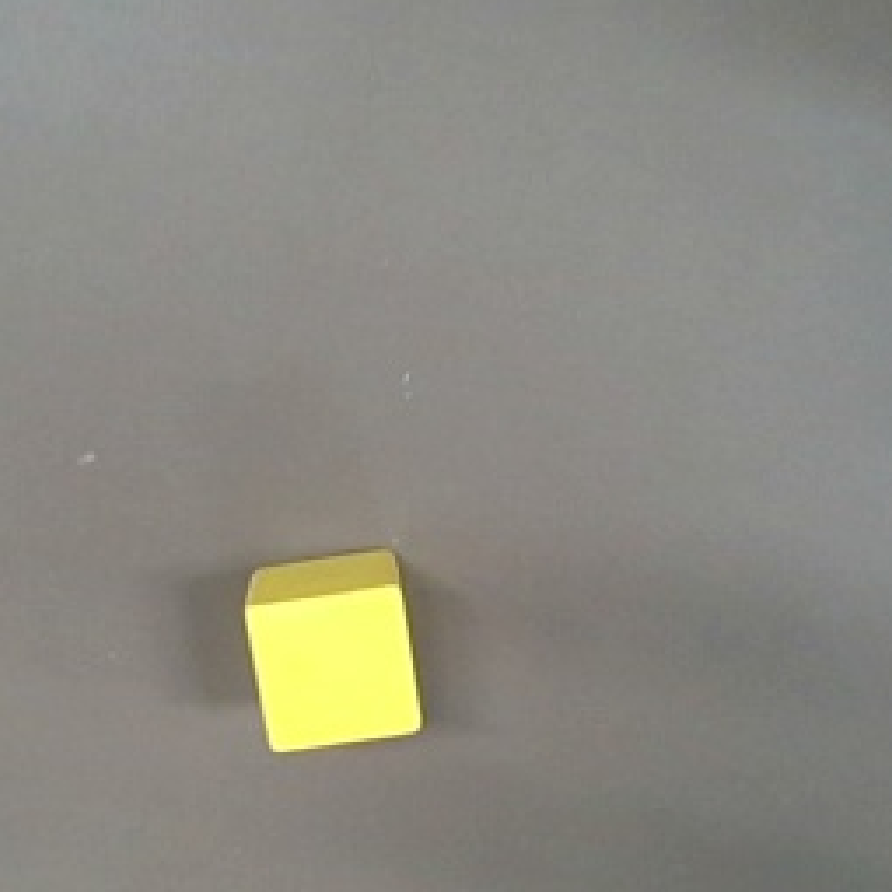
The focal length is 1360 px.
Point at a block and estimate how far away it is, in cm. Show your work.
Position in the image: (334, 655)
Edge pixels: (253, 664), (412, 639)
Span in pixels = sqrt((412 - 253)^2 + (664 - 639)^2) = 161 px
True span ≈ 5.1 cm
Depth = focal length * true span / span in pixels = 1360 * 5.1 / 161 = 43.1 cm
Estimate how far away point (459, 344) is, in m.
0.450
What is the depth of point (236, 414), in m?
0.459
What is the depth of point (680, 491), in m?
0.459
